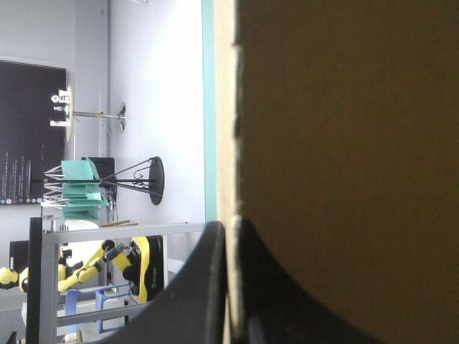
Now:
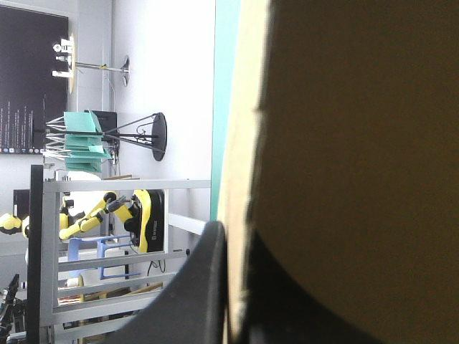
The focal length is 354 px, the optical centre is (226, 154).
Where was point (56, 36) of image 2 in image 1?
[54, 88]
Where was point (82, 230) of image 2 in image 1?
[80, 281]
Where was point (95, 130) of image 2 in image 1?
[93, 178]
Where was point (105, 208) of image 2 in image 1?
[104, 257]
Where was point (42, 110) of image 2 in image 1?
[40, 161]
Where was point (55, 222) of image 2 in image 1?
[54, 274]
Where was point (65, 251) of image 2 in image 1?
[63, 305]
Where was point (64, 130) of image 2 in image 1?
[62, 178]
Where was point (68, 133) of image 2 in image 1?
[66, 182]
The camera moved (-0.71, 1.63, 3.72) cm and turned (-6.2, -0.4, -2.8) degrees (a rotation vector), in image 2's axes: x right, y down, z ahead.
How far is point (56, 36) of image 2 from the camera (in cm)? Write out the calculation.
Match in image 1: (54, 88)
Lens distortion: small
Without the rotation = (54, 88) rotated by (6.2, 0.4, 2.8) degrees = (57, 39)
Disparity in y = 39 - 36 = 3 px, too small to triangulate
Depth by eye: about 439.2 cm
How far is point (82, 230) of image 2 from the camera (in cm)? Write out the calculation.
Match in image 1: (80, 281)
Lens distortion: small
Without the rotation = (80, 281) rotated by (6.2, 0.4, 2.8) degrees = (82, 232)
Disparity in y = 232 - 230 = 2 px, too small to triangulate
Depth by eye: about 291.0 cm
